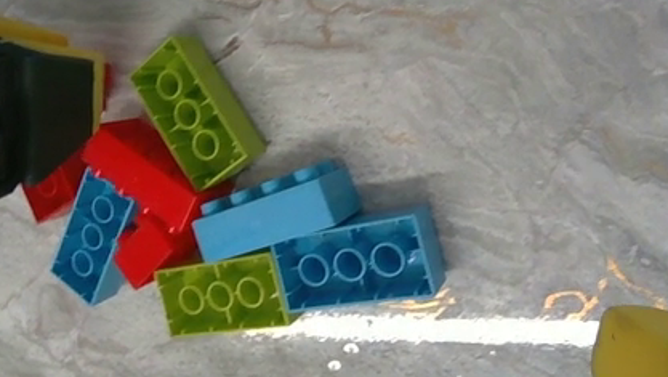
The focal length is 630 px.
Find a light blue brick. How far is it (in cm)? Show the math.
Location: (305, 201)
Edges: (198, 239), (352, 185)
Apparent span = √((352 - 198)² + (239 - 185)²) = 163 px
True span ≈ 6.9 cm
Depth = focal length × true span / apparent span = 630 × 6.9 / 163 = 26.7 cm
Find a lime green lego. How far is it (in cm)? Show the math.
Location: (205, 127)
Edges: (160, 132), (229, 88)
Apparent span = √((229 - 160)² + (132 - 88)²) = 82 px
True span ≈ 3.7 cm
Depth = focal length × true span / apparent span = 630 × 3.7 / 82 = 28.4 cm
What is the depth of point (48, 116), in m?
0.253
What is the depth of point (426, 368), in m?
0.258
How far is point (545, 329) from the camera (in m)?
0.236
